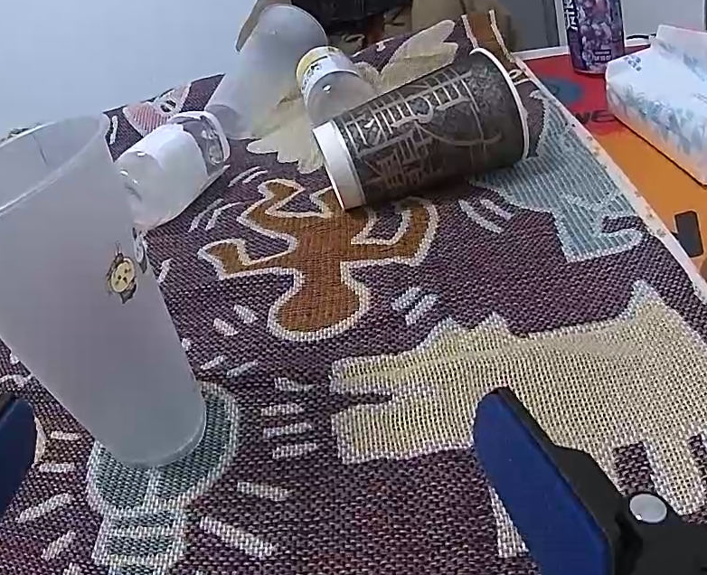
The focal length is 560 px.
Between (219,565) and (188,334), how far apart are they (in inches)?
6.13

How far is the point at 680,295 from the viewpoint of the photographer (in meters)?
0.25

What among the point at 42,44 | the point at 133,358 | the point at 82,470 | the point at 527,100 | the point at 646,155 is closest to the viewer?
the point at 133,358

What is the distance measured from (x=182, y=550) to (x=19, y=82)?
2.14 m

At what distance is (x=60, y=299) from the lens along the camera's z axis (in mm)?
170

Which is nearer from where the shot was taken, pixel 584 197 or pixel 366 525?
pixel 366 525

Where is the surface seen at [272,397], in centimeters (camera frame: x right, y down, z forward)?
(-3.9, 5.5, 27.2)

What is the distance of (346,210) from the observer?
1.297ft

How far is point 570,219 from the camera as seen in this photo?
1.107ft

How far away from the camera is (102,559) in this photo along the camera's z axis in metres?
0.21

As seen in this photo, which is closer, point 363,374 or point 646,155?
point 363,374

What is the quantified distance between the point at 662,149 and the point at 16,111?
219.6 cm

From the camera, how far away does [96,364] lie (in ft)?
0.64

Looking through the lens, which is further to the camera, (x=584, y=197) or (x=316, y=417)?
(x=584, y=197)

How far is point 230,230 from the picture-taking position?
1.337 ft

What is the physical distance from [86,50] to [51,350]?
194.6cm

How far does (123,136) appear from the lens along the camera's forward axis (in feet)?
2.02

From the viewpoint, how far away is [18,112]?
181.1 cm

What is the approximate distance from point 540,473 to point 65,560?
21.6 centimetres

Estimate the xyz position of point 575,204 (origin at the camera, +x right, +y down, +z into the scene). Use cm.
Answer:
(15.0, -5.1, 34.8)

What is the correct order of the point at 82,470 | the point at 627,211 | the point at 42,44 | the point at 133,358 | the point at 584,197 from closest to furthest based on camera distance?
1. the point at 133,358
2. the point at 82,470
3. the point at 627,211
4. the point at 584,197
5. the point at 42,44

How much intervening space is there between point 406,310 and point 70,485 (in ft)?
0.65

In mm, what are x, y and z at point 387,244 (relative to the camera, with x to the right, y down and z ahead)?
(22, -27, 356)
